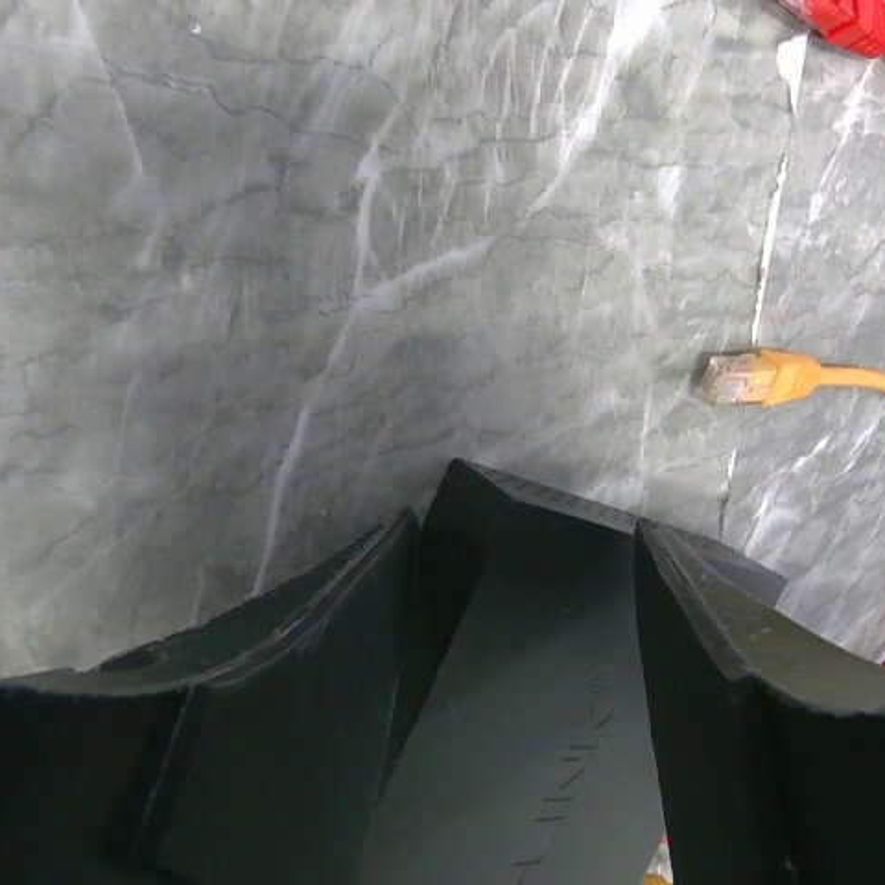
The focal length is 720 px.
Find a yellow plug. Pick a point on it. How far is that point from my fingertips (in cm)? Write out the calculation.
Where the fingertips would meet: pixel (523, 533), depth: about 14.9 cm
Yellow plug: pixel (762, 377), depth: about 18.6 cm
Forward = object depth - fingertip depth = 18.6 - 14.9 = 3.7 cm
Right of the fingertips: about 6.0 cm
Down from the fingertips: about -3.6 cm
Distance = sqrt(forward^2 + right^2 + down^2) = sqrt(3.7^2 + 6.0^2 + (-3.6)^2) = 7.9 cm
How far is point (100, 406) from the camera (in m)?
0.114
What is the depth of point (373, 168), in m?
0.126
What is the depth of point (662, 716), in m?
0.111
